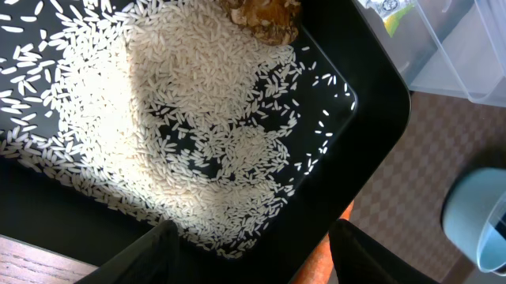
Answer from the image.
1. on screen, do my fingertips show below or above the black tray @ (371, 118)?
below
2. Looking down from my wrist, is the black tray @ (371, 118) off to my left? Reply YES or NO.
NO
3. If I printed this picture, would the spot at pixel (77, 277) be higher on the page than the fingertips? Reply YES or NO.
NO
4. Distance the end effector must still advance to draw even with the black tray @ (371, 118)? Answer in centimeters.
11.5 centimeters
